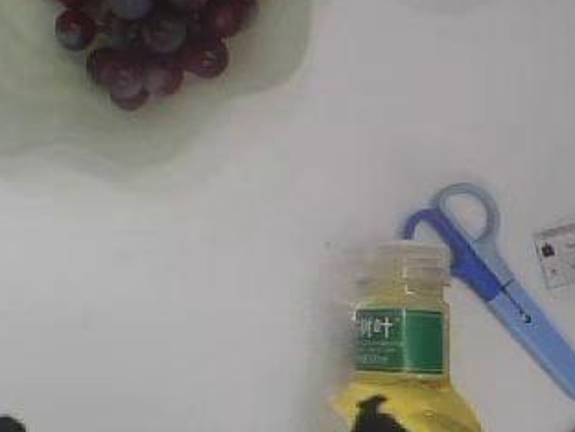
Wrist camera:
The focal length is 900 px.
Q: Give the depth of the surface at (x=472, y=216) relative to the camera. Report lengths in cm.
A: Seen from the camera, the surface at (x=472, y=216) lies at a depth of 46.7 centimeters.
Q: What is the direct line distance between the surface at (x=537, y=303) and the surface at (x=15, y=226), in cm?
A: The vector from the surface at (x=537, y=303) to the surface at (x=15, y=226) has a length of 25.9 centimeters.
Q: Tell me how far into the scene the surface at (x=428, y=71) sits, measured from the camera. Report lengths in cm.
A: The distance between the lens and the surface at (x=428, y=71) is 47.5 centimeters.
